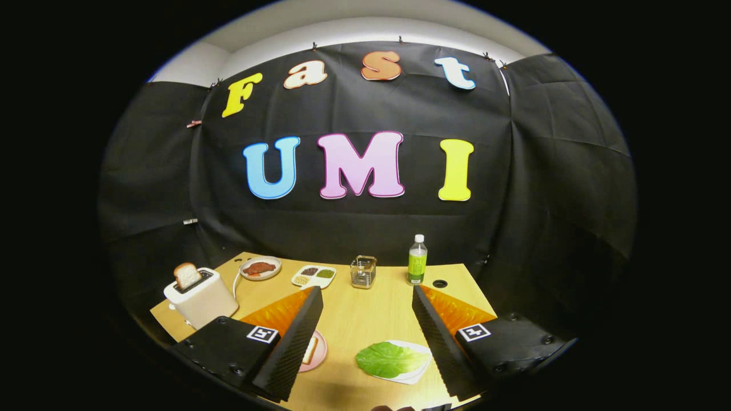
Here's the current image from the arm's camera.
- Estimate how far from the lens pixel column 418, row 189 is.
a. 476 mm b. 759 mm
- b.
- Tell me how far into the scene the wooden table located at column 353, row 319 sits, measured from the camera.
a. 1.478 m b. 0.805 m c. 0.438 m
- c.
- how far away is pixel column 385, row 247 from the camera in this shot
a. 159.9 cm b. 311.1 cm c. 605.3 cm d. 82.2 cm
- d.
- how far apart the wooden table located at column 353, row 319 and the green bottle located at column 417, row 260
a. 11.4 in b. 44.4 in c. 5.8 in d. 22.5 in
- a.
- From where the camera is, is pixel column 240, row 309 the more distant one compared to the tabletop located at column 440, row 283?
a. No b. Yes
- a.
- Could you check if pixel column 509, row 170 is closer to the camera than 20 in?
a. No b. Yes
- a.
